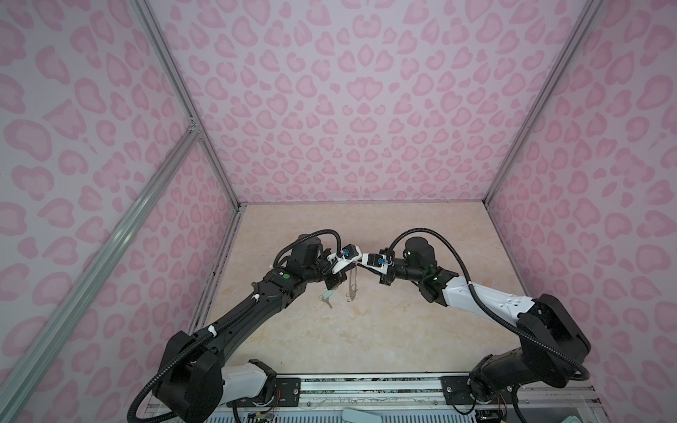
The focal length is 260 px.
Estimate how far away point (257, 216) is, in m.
1.190
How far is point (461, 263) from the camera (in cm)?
61.8
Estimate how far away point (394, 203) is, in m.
1.238
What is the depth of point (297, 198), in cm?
125.2
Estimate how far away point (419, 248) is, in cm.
65.0
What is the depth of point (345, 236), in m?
1.115
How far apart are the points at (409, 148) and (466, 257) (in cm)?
49.4
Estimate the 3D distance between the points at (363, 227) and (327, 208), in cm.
19.1
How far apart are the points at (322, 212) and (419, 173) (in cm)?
46.3
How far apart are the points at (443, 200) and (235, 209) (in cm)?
99.9
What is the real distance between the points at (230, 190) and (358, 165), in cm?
58.7
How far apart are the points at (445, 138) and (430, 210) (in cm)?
32.9
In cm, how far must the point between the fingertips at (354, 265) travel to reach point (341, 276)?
10.2
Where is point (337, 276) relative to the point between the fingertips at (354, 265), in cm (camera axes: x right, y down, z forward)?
-4.6, 1.3, -9.8
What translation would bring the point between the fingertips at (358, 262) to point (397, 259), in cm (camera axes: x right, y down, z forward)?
10.7, -1.8, -6.1
